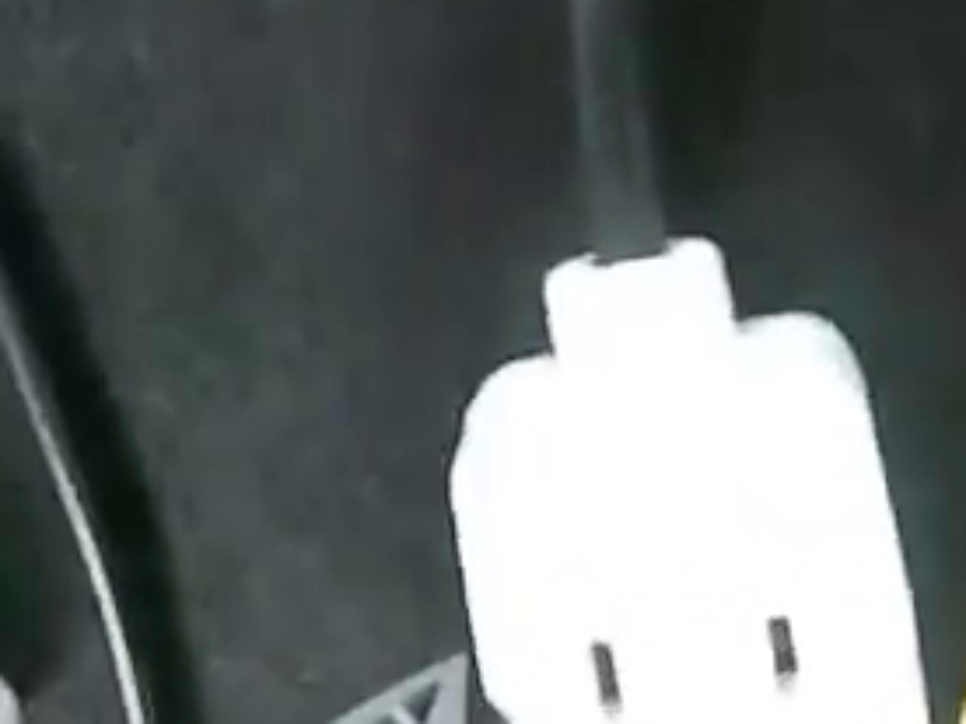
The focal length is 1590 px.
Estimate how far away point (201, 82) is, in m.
0.11
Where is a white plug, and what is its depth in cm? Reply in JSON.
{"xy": [680, 543], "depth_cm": 10.1}
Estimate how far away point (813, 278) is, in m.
0.11
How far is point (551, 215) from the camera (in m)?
0.11
